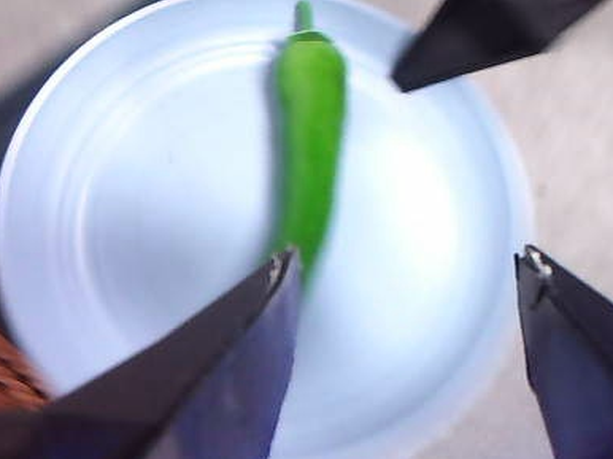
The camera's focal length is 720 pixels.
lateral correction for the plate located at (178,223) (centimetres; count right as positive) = -9.7
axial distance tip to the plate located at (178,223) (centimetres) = 15.5
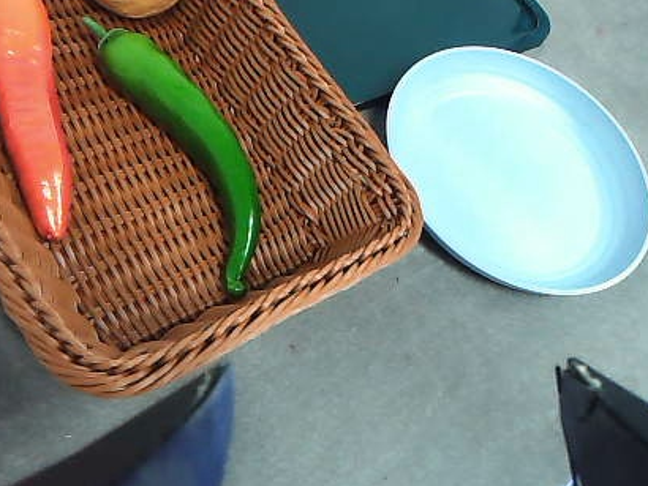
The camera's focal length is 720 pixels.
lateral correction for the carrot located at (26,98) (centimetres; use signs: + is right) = -17.9
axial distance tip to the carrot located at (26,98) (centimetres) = 23.3
